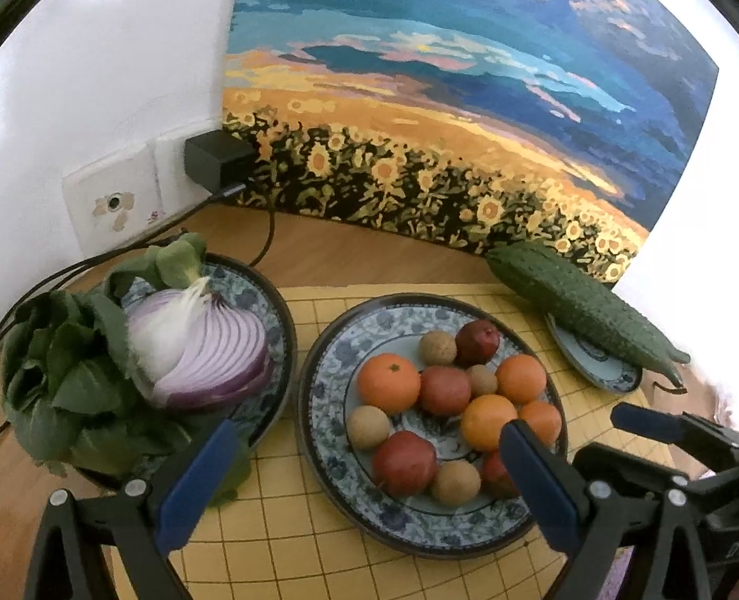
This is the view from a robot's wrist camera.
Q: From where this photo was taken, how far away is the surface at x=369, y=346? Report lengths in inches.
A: 8.1 inches
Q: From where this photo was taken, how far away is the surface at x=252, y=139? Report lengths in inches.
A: 10.5 inches
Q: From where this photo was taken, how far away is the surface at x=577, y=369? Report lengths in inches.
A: 8.9 inches
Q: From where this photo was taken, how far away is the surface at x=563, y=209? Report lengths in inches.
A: 11.1 inches
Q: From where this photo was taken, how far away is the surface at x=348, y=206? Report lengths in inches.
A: 12.3 inches
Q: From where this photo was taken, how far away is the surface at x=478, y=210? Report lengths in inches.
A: 11.8 inches
